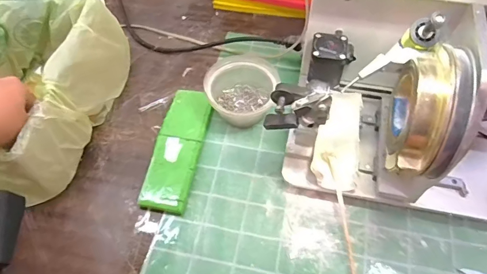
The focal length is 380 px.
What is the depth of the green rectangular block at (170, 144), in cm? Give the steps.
Edge pixels: (192, 90), (159, 211)
Real size: about 16.3 cm
Size in the image = sqrt((192 - 159)^2 + (211 - 90)^2) = 125 px
Distance = focal length * real size / size in the image = 380 * 16.3 / 125 = 49.6 cm
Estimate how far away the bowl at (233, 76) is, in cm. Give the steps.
Edge pixels: (202, 81), (280, 81)
Real size: about 10.6 cm
Size in the image = 280 - 202 = 78 px
Distance = focal length * real size / size in the image = 380 * 10.6 / 78 = 51.6 cm
